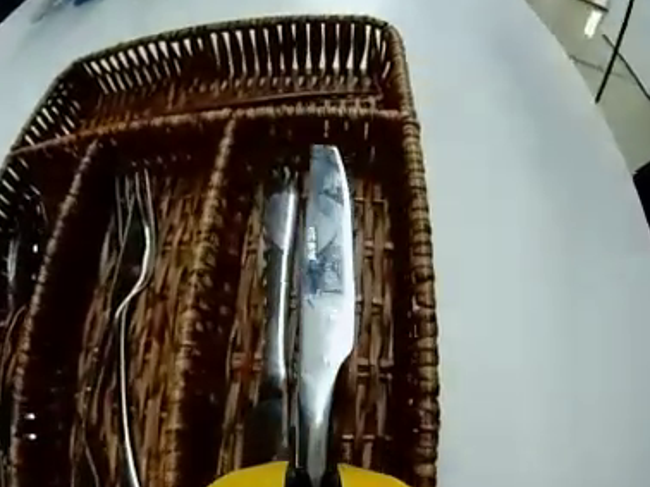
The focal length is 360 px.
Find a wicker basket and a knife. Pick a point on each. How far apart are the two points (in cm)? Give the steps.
Wicker basket: pixel (26, 431), depth ≈ 11.8 cm
Knife: pixel (327, 288), depth ≈ 13.1 cm
Offset across the image ≈ 15.3 cm
Depth offset = 13.1 - 11.8 = 1.3 cm
Total distance = sqrt(offset across the image^2 + depth offset^2) = sqrt(15.3^2 + 1.3^2) = 15.4 cm
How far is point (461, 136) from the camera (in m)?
0.208
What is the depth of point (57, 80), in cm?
19.1
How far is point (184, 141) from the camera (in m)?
0.172
